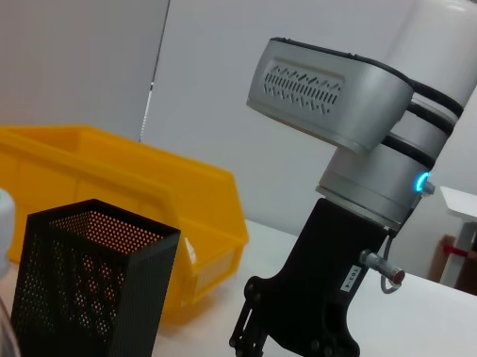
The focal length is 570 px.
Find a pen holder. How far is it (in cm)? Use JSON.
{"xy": [96, 260], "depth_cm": 32.9}
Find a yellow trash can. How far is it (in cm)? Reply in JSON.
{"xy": [51, 166], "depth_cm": 49.2}
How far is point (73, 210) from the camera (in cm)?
38.4
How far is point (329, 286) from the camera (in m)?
0.349
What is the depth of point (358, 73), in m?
0.304
